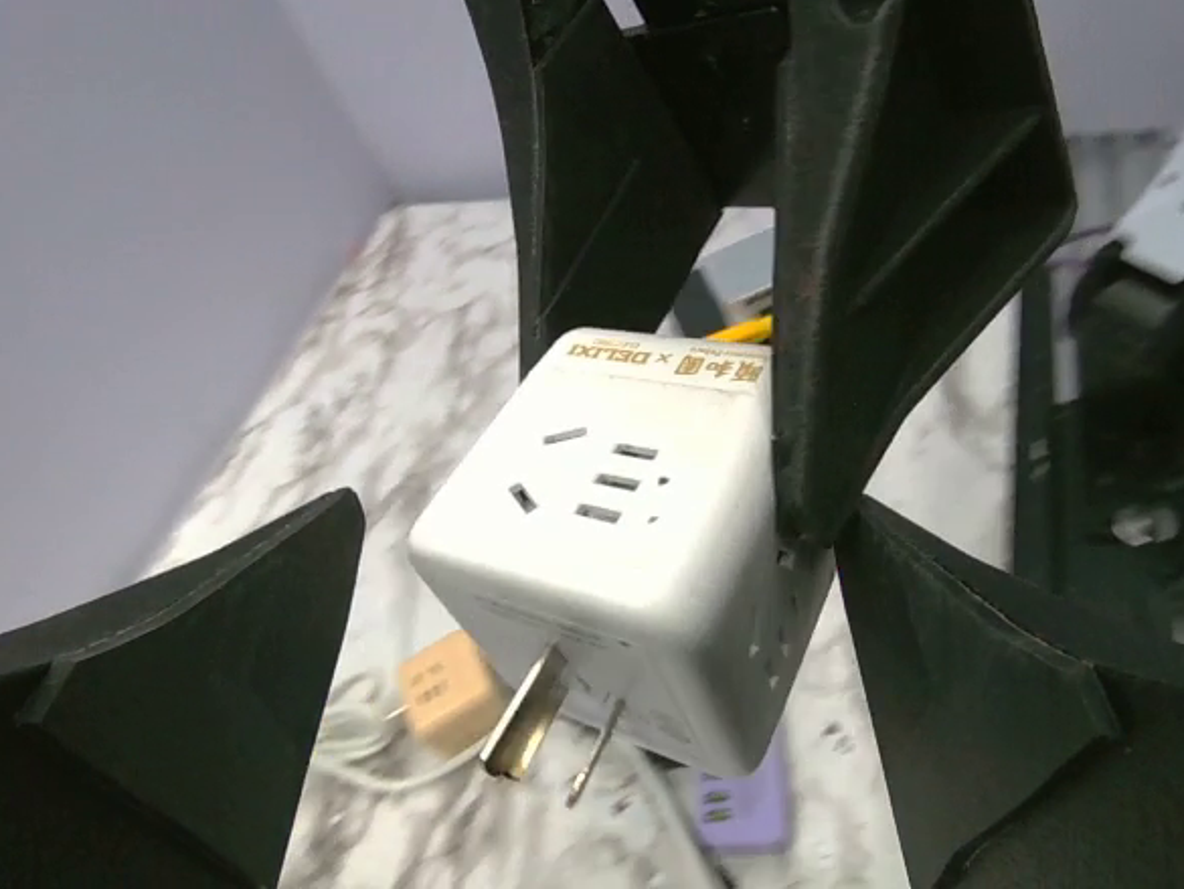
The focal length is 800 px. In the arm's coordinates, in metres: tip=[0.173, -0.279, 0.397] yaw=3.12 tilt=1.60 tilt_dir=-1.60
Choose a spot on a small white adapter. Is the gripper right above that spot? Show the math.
Small white adapter: at (600, 539)
Spot straight below the gripper: (596, 513)
Error right in the image ≈ 0.006 m
Error up in the image ≈ -0.017 m
Image right, in the arm's axes = (cos(yaw), sin(yaw)) = (cos(3.12), sin(3.12)) = (-1.000, 0.022)
Image up, in the arm's axes = (-sin(yaw), cos(yaw)) = (-0.022, -1.000)
Move = error right × image right + error up × image up = 0.006 × (-1.000, 0.022) + (-0.017) × (-0.022, -1.000) = (-0.006, 0.017) m
Goal = tip + move = (0.173, -0.279) + (-0.006, 0.017) = (0.167, -0.262) m
Length of the move = √((-0.006)² + 0.017²) = 0.018 m
Lined up (within 0.02 m)? 0.018 < 0.02, so yes
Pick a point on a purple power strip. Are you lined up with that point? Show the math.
Purple power strip: at (743, 813)
Spot straight below the gripper: (596, 513)
Error right in the image ≈ -0.038 m, ignoring height (the point only appears right of the landing spot because of the viewpoint)
Error up in the image ≈ 0.039 m, ignoring height (the point only appears below the landing spot because of the viewpoint)
Image right, in the arm's axes = (cos(yaw), sin(yaw)) = (cos(3.12), sin(3.12)) = (-1.000, 0.022)
Image up, in the arm's axes = (-sin(yaw), cos(yaw)) = (-0.022, -1.000)
Move = error right × image right + error up × image up = -0.038 × (-1.000, 0.022) + 0.039 × (-0.022, -1.000) = (0.037, -0.040) m
Goal = tip + move = (0.173, -0.279) + (0.037, -0.040) = (0.210, -0.319) m
Length of the move = √(0.037² + (-0.040)²) = 0.054 m
Lined up (within 0.02 m)? 0.054 ≥ 0.02, so no
